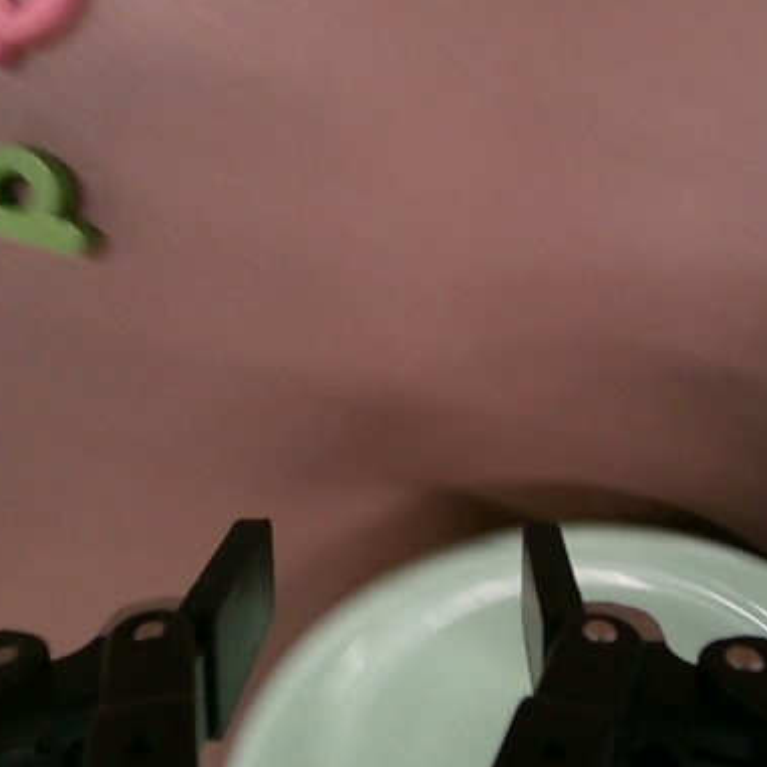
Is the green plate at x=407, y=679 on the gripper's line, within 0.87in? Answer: Nope
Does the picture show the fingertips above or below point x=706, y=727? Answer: Above
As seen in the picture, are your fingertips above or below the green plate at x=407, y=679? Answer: Above
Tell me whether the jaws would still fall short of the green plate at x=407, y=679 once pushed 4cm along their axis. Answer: Yep
